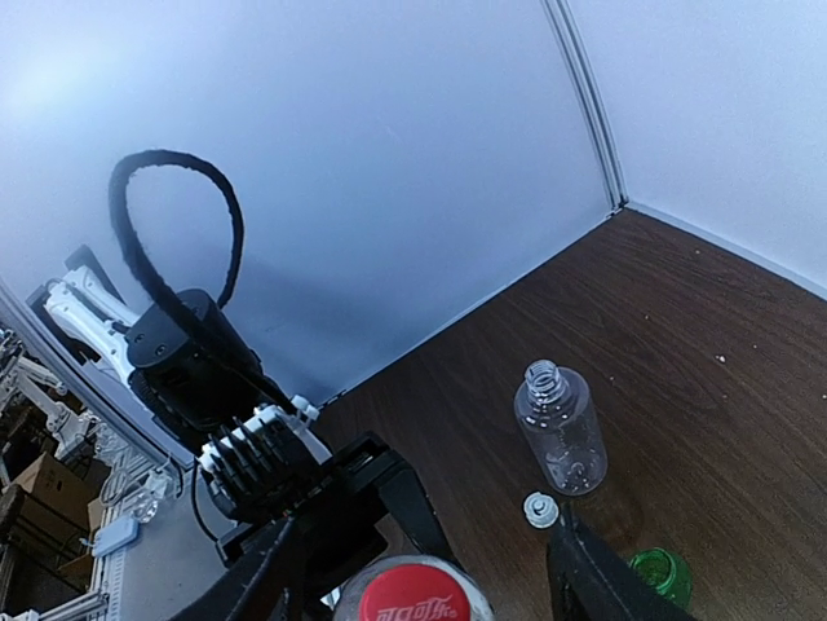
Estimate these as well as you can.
**Question:** If this photo were mirrored by mistake, on which side of the red cap at (x=414, y=599) would the white cap at (x=540, y=510) appear, right or left?
1) right
2) left
**Answer:** 2

**Question:** For a time-of-flight sensor at the lens, would the red cap at (x=414, y=599) or the white cap at (x=540, y=510) return its echo later? Choose the white cap at (x=540, y=510) or the red cap at (x=414, y=599).
1) the red cap
2) the white cap
**Answer:** 2

**Question:** If a robot that mixes up left and right were told to grab the one on the right in this view, which of the red cap at (x=414, y=599) or the white cap at (x=540, y=510) would it grab?
1) the white cap
2) the red cap
**Answer:** 2

